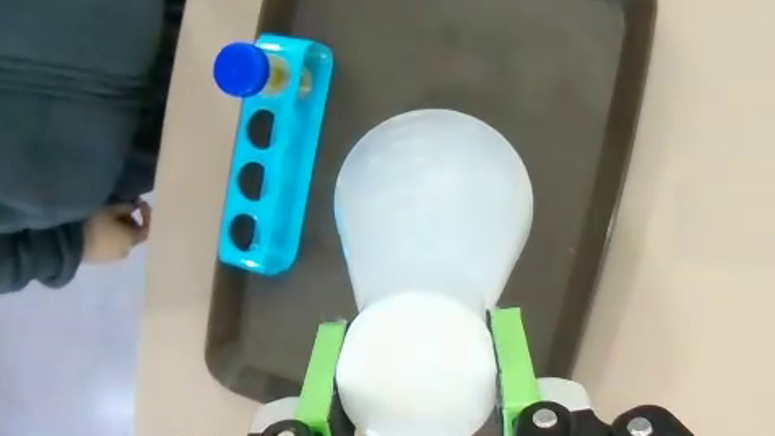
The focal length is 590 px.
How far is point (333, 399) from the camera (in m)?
0.119
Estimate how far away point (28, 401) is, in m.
1.827
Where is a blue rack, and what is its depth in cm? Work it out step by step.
Pixel: (270, 173)
Edges: (235, 268), (279, 34)
Size in pixels = √((279 − 235)² + (268 − 34)²) = 238 px
Real size ≈ 17.3 cm
Depth = focal length × real size ÷ size in pixels = 590 × 17.3 ÷ 238 = 42.9 cm
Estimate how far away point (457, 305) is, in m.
0.127
